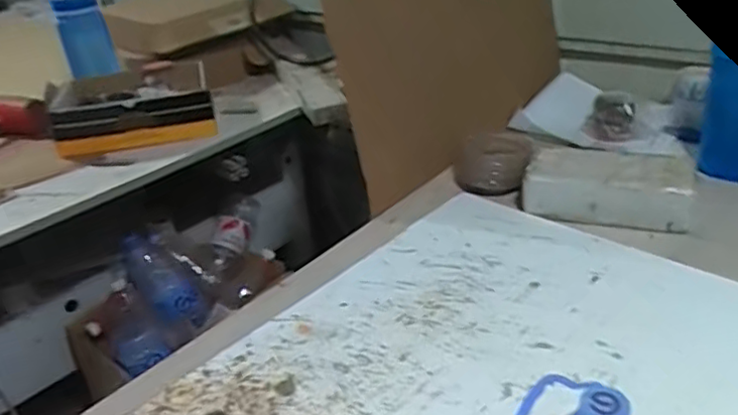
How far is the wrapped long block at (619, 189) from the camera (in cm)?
82.3
